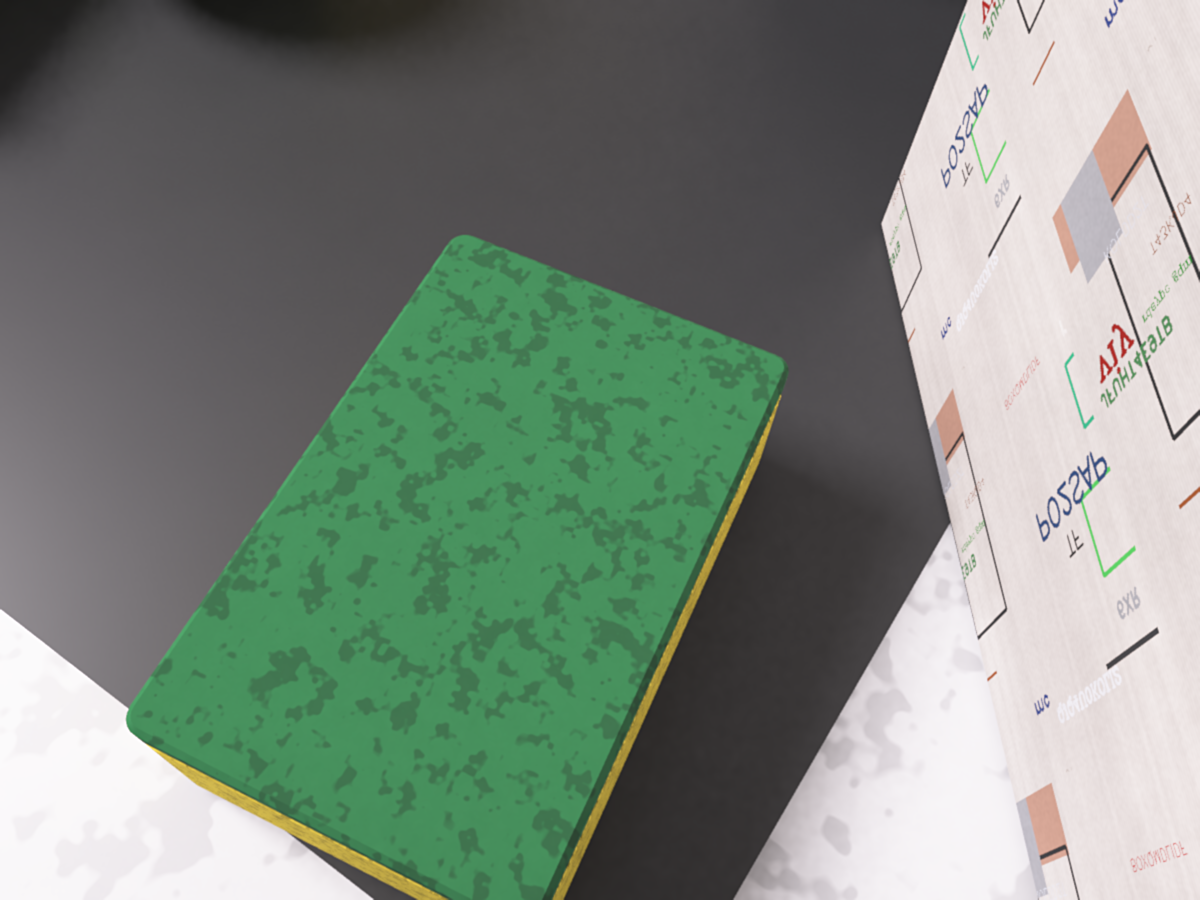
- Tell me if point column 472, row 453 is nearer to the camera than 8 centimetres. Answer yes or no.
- No.
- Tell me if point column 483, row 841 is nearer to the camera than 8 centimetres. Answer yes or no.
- No.
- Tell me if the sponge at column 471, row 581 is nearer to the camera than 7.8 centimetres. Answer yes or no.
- No.
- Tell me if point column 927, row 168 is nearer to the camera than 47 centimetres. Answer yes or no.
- Yes.
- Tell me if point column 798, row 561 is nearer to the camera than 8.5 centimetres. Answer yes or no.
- No.
